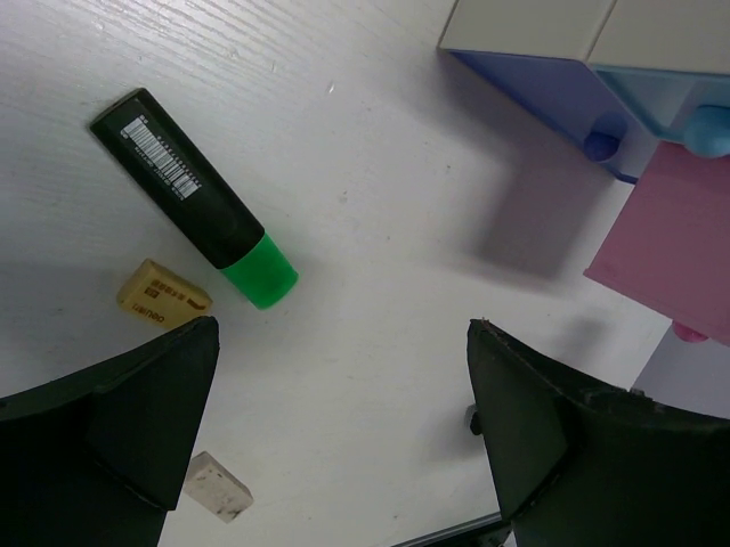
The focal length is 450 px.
Need the camera-distance difference: pixel (146, 62) minus pixel (713, 46). Report lengths in cm. A rough figure will do.
=> With pixel (713, 46) set to zero depth, pixel (146, 62) sits at 3 centimeters.
Give me the depth of pixel (727, 286). Report lengths in cm. A rough figure will do.
=> From the lens, pixel (727, 286) is about 18 centimeters away.
Quick one: depth of pixel (228, 133)? Report lengths in cm. A rough figure will do.
=> Pixel (228, 133) is at a depth of 19 centimeters.
Compute the norm of the vector from pixel (646, 221) to pixel (146, 62). Report lengths in cm. A rough figure will do.
=> Straight-line distance, pixel (646, 221) to pixel (146, 62): 22 centimeters.
Who's farther from the camera here, pixel (453, 300) or pixel (646, 221)?
=> Of pixel (453, 300) and pixel (646, 221), the camera is farther from pixel (453, 300).
If I'm looking through this camera, how far away is pixel (653, 246)? Report lengths in cm. A rough figure will do.
=> In this image, the depth of pixel (653, 246) is roughly 20 centimeters.
If I drew a straight line from pixel (713, 46) to pixel (653, 246), how long would it be? Report lengths in cm. A rough figure will do.
=> The straight-line distance between pixel (713, 46) and pixel (653, 246) is 10 centimeters.
